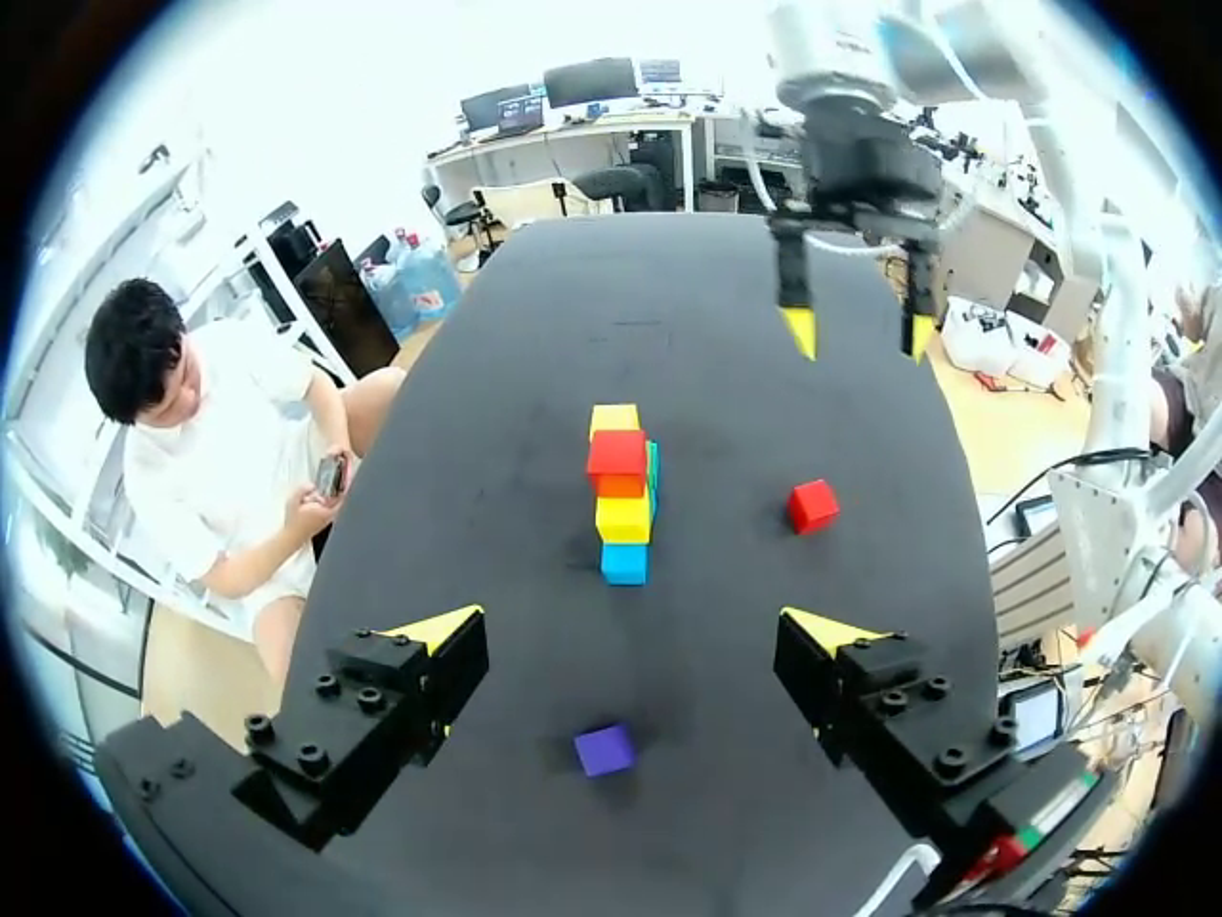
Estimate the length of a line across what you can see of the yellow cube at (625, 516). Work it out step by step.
Actual size ≈ 3.2 cm
Edges: (596, 516), (650, 516)
Size in pixels = 650 - 596 = 54 px
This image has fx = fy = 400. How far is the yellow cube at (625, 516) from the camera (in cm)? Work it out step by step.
Depth = focal length * actual size / size in pixels = 400 * 3.2 / 54 = 23.7 cm
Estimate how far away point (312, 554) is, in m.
0.630
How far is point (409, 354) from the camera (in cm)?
175.1
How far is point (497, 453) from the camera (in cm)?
38.5
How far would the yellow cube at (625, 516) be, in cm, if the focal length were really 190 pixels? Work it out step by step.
Depth = focal length * actual size / size in pixels = 190 * 3.2 / 54 = 11.3 cm
